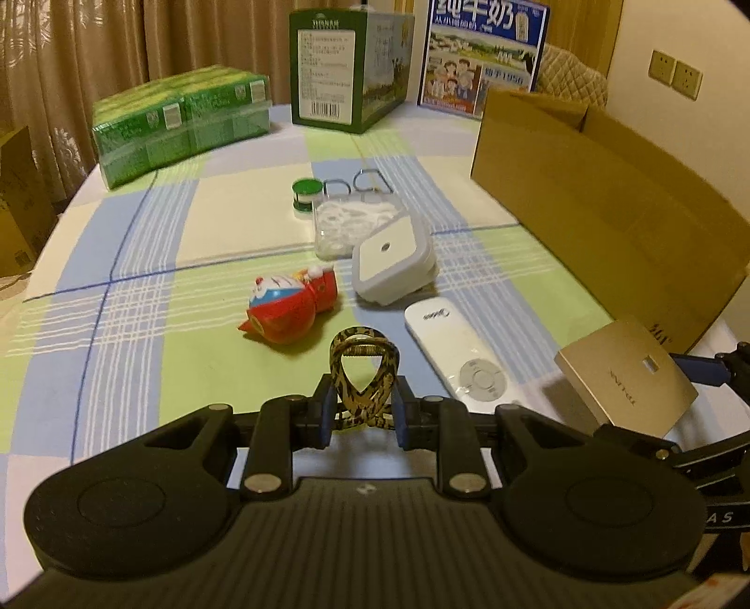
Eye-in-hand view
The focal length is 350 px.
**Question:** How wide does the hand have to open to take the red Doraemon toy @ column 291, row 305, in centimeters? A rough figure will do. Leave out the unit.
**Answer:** 4

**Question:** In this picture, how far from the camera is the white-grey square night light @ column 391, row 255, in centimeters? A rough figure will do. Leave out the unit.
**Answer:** 25

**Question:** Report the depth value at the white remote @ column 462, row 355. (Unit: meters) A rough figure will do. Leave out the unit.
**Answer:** 0.22

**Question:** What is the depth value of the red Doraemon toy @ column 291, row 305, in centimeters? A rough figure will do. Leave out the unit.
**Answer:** 21

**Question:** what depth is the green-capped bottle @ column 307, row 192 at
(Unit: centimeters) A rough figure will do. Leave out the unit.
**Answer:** 32

